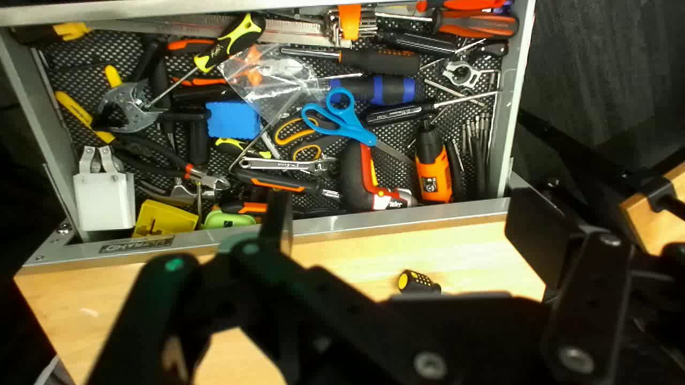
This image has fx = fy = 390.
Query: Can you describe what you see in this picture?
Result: An open metal drawer full of hand tools, including screwdrivers, pliers and scissors, sits beside a light wooden surface, with dark, blurry gripper parts in the foreground.
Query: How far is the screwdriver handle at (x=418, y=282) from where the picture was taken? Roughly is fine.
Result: around 23 inches
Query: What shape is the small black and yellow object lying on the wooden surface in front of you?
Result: Roughly cylindrical
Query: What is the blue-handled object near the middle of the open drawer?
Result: A pair of scissors
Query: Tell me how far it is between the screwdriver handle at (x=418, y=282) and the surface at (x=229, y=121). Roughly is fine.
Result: around 14 inches
